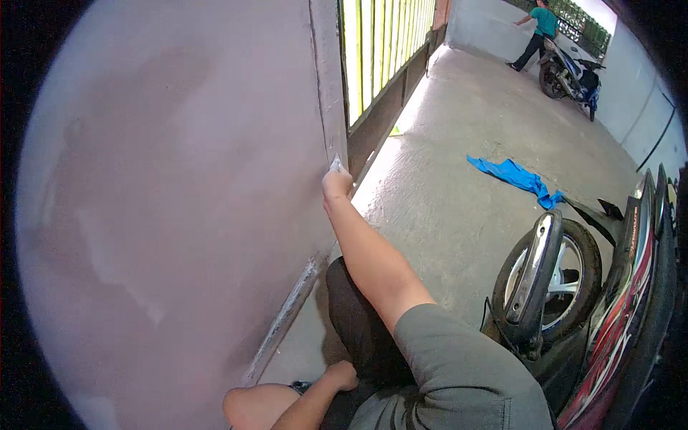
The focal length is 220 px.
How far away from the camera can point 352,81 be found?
19.73 inches

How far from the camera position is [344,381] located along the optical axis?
1.258 ft

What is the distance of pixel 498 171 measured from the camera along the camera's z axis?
1052 millimetres

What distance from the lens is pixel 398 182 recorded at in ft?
3.330

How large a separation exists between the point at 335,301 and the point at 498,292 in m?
0.706

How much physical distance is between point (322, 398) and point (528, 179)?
4.740ft

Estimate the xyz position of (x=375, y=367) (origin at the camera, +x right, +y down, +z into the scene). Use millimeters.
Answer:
(40, 301, 371)

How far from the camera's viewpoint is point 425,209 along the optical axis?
93.9 cm

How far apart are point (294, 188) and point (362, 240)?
0.189 metres

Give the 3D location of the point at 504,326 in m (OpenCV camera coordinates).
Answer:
(0.401, 0.293, 0.443)

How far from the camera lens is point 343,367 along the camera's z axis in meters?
0.427

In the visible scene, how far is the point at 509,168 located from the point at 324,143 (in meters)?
1.181

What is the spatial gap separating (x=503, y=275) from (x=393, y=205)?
577mm

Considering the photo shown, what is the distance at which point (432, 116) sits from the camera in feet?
4.157

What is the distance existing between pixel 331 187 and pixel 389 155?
0.725 metres

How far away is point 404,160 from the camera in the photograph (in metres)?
1.084

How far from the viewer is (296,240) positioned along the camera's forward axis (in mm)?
573

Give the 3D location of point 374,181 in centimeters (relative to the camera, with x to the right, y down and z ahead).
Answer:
(8.8, -16.7, 100.7)
